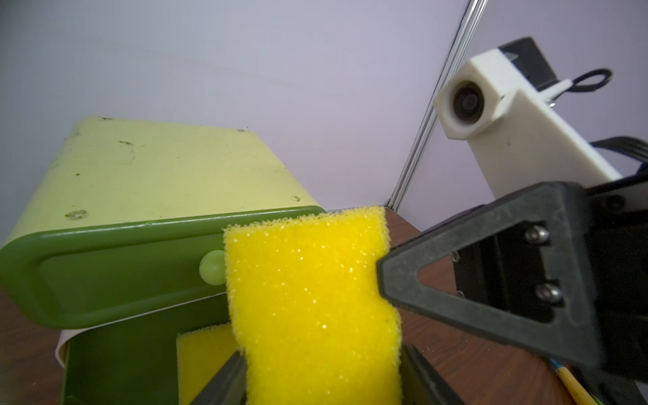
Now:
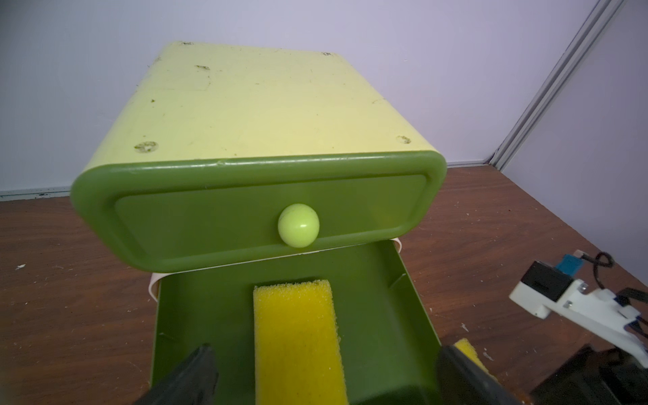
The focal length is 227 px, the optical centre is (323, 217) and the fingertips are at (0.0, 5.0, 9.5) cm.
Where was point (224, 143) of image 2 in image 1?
[151, 208]
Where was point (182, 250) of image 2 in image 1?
[103, 303]
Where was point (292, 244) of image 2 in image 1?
[213, 282]
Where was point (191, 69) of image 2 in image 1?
[114, 144]
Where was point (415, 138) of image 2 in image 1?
[304, 197]
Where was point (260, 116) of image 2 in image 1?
[182, 185]
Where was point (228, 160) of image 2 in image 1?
[155, 221]
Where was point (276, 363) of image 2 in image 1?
out of view
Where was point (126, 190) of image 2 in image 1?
[55, 251]
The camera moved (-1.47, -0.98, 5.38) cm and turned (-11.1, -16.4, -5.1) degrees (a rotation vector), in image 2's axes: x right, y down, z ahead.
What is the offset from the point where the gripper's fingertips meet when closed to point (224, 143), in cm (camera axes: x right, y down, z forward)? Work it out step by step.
In image 1: (151, 208)
Lens distortion: small, but non-square pixels can throw off triangulation
Depth by eye ≈ 11.7 cm
Right of the camera ≈ -5.1 cm
Down from the camera ≈ -3.6 cm
From the fingertips = (right, down, depth) - fingertips = (-5.1, -3.6, 11.7) - (0.0, 5.0, 9.5) = (-5.1, -8.6, 2.2) cm
Between the fingers? no
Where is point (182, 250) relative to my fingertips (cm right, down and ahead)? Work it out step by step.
In image 1: (103, 303)
Lens distortion: small
With the camera's turn undone = (103, 303) rotated by (11.1, 16.4, 5.1) degrees = (206, 232)
Parallax in x = 206 - 182 = 24 px
Pixels from centre = 206 - 323 = -117 px
Depth = (focal length * move right - pixels from centre * move ahead) / parallax = (227 * (-1.47) - (-117) * 5.38) / 24 = (-333.69 - (-629.46)) / 24 = 295.77 / 24 = 12.3 cm
Right of the camera = (x - centre x) * depth / focal length = (182 - 323) * 12.3 / 227 = -7.6 cm
Down from the camera = (y - centre y) * depth / focal length = (250 - 217) * 12.3 / 227 = 1.8 cm
From the fingertips = (right, down, depth) - fingertips = (-7.6, 1.8, 12.3) - (0.0, 5.0, 9.5) = (-7.6, -3.2, 2.8) cm
Between the fingers? no
